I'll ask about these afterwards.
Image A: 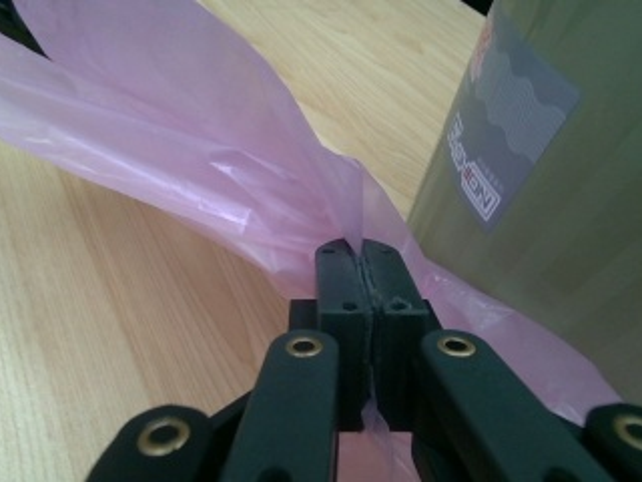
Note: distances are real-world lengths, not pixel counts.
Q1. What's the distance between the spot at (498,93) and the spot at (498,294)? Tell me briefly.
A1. Just about 71 millimeters.

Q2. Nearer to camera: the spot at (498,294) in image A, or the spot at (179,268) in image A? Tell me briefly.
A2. Looks like the spot at (498,294) in image A.

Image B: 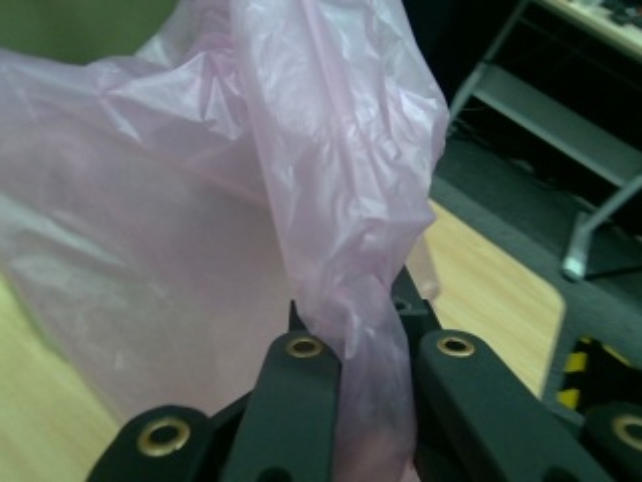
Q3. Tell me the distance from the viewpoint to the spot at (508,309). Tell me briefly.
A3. Approximately 444 millimeters.

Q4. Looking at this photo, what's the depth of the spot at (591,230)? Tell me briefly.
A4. Roughly 1835 millimeters from the viewpoint.

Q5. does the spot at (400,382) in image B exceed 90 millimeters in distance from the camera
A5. Nope.

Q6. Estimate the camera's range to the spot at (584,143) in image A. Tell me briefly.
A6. Around 114 millimeters.

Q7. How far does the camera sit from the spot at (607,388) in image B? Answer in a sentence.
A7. It's roughly 1327 millimeters from the lens.

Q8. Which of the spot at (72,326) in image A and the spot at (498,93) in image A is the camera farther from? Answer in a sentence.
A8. The spot at (72,326) in image A is more distant.

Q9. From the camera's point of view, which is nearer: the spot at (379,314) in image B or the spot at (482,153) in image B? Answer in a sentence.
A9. The spot at (379,314) in image B sits closer.

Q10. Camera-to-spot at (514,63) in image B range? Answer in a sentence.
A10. It's 1812 millimeters away.

